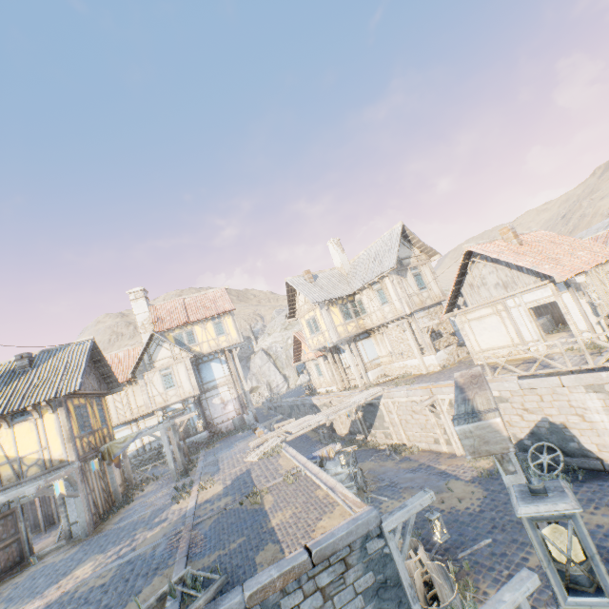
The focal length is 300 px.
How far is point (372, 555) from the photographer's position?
21.5 feet

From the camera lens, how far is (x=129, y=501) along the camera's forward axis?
1507 centimetres

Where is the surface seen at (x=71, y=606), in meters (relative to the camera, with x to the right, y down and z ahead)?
(-5.77, 7.50, 7.55)

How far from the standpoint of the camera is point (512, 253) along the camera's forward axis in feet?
47.2

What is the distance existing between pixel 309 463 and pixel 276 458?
3.03 meters

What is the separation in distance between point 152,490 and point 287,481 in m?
10.3

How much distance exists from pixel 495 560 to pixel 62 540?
16.8 m

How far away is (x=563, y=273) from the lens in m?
12.4

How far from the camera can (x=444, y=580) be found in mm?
7578

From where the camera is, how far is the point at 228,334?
1069 inches

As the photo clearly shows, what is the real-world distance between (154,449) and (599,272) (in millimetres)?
30641

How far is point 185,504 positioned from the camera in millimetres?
11922

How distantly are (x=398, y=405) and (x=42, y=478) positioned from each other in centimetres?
1673

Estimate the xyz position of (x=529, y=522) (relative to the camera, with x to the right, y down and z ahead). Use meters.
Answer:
(1.24, 1.21, 1.68)

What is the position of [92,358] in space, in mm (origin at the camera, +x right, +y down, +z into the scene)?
(-12385, 3145, 17812)

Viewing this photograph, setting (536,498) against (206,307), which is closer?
(536,498)

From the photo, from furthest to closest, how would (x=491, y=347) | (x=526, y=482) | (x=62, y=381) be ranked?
(x=491, y=347) → (x=62, y=381) → (x=526, y=482)

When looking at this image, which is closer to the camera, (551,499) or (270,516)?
(551,499)

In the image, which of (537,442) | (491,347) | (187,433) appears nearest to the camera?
(537,442)

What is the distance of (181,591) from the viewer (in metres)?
6.41

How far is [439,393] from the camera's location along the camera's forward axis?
1507 cm

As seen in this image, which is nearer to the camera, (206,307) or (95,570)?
(95,570)

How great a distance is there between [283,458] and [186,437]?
46.3ft
